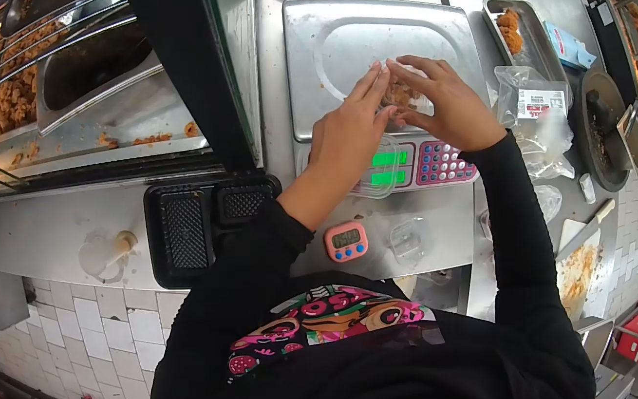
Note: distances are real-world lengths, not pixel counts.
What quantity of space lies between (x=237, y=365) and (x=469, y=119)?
32.3 centimetres

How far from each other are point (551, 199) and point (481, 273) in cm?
22.1

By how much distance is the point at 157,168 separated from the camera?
0.336 meters

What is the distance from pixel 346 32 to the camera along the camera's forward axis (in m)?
0.397

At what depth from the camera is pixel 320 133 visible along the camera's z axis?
334 mm

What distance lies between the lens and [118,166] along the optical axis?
1.101 feet

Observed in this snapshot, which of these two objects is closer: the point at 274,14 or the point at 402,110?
the point at 402,110

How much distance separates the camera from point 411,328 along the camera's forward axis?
24.4 centimetres

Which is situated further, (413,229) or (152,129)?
(413,229)

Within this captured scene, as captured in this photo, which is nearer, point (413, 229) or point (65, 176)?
point (65, 176)

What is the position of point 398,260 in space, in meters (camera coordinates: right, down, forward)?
(0.143, 0.110, 0.521)

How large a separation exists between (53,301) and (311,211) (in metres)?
1.702

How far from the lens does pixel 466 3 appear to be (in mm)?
524

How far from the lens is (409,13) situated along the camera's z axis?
0.406 metres

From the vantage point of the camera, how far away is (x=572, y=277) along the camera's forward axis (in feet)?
1.890

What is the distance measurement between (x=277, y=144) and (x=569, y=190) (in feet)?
2.456

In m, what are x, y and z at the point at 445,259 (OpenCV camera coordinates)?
(0.243, 0.117, 0.535)

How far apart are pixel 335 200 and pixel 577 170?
715 millimetres

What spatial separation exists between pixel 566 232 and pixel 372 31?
665 mm

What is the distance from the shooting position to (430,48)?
407 mm

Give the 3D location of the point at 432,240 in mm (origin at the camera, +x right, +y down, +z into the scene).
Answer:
(212, 78, 530)
